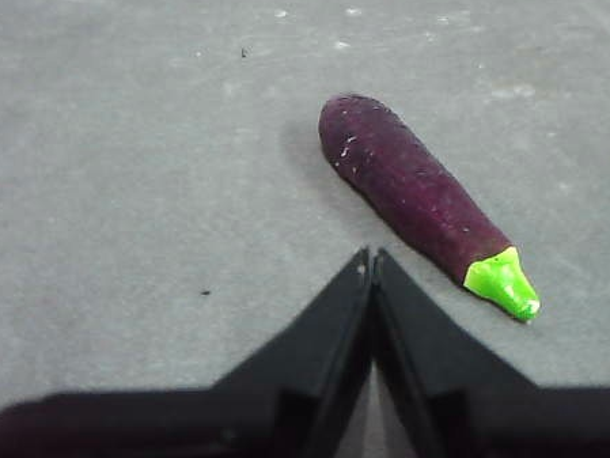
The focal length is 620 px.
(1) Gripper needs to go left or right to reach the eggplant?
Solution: Right
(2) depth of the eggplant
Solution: 285 millimetres
